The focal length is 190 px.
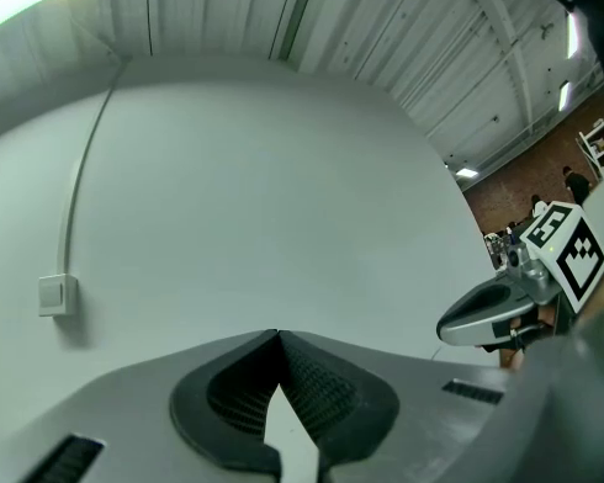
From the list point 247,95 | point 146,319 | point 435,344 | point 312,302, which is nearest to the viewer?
point 146,319

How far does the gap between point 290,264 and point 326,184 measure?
1.040 feet

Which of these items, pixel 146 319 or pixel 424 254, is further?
pixel 424 254

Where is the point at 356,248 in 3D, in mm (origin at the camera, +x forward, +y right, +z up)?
(570, 169, -21)

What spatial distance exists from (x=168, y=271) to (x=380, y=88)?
211.7 cm

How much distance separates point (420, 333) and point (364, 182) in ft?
1.923

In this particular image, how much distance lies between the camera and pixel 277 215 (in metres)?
0.504

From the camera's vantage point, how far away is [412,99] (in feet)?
5.268

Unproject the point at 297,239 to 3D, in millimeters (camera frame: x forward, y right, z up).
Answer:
(499, -11, 5)

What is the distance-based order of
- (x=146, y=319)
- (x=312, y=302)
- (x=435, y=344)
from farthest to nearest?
(x=435, y=344), (x=312, y=302), (x=146, y=319)

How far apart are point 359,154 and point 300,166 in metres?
0.341

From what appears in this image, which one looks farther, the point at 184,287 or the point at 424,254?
the point at 424,254

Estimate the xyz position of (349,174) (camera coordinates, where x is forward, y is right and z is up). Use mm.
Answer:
(692, 186, 258)

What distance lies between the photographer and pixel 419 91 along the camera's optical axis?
4.991 ft

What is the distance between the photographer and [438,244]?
78.2 cm

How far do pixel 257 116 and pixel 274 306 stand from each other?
0.685m

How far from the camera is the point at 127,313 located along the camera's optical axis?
0.911 feet

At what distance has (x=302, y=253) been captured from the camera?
1.607 ft

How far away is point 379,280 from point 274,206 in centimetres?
38.8

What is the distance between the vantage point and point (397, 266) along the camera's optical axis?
0.616 meters

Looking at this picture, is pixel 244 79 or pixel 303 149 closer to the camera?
pixel 303 149

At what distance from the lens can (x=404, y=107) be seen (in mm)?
1716

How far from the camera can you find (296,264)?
1.548 ft
